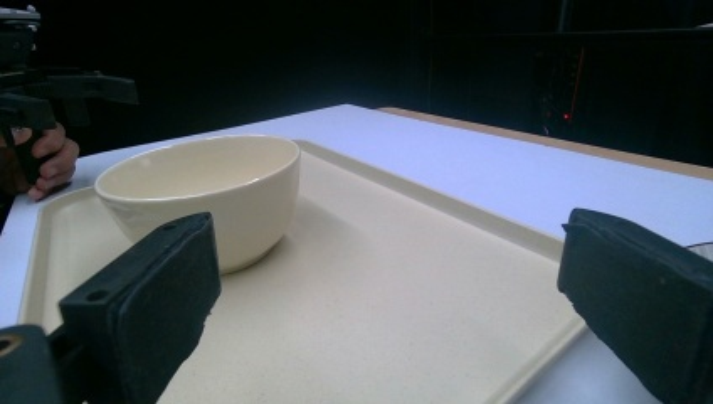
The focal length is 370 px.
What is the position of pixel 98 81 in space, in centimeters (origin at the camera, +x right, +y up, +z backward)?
(-25.7, 12.0, -36.2)

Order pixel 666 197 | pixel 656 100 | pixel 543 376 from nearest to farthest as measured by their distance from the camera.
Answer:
pixel 543 376 < pixel 666 197 < pixel 656 100

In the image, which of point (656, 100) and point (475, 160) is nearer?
point (475, 160)

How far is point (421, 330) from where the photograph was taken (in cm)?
17.6

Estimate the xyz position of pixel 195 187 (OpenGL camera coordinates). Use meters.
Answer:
(-0.124, 0.011, -0.283)

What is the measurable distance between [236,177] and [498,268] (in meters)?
0.204

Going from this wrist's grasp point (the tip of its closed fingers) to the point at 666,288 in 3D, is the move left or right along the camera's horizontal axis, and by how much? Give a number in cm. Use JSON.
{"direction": "right", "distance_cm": 4.6}

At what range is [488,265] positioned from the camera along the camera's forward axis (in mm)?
219

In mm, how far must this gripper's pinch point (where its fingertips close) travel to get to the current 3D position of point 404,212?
178

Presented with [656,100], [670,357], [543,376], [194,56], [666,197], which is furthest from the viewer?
[656,100]

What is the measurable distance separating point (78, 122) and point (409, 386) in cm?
41.1

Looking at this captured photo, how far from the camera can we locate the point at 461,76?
58.14 inches

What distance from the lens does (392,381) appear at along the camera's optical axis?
0.152m

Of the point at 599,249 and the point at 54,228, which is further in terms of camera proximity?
the point at 54,228

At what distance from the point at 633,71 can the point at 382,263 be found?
5.905ft

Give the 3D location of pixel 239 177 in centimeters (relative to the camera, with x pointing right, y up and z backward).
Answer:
(-9.3, 1.9, -29.2)

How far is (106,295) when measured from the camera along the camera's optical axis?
57mm

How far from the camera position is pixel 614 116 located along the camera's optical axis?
1610 millimetres

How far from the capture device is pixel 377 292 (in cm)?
20.5

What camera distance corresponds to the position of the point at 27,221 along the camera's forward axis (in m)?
0.331

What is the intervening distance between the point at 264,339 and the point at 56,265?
18.6 centimetres

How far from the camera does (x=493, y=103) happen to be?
1496 millimetres

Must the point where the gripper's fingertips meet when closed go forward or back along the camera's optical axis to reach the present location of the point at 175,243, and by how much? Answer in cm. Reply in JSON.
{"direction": "back", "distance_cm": 4.0}

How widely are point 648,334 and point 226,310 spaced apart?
0.187 meters

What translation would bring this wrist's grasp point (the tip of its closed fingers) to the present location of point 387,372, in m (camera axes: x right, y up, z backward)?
(0.005, -0.067, -0.044)

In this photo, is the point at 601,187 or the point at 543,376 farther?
the point at 601,187

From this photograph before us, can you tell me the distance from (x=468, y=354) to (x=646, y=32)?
3.592 ft
